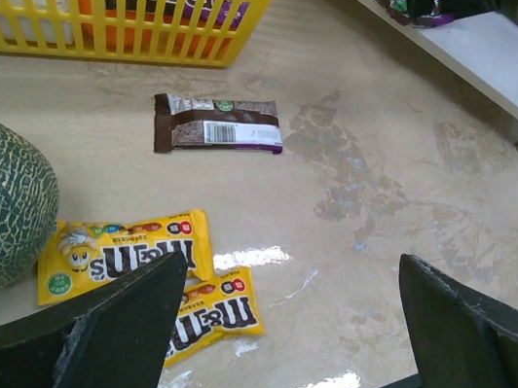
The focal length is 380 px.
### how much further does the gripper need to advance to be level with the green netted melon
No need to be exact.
7cm.

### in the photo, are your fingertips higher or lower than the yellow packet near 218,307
Higher.

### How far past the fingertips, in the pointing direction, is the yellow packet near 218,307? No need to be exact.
6cm.

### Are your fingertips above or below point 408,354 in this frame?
Above.

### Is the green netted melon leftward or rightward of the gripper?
Left.

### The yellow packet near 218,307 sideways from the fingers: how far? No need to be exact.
Left: 7cm.

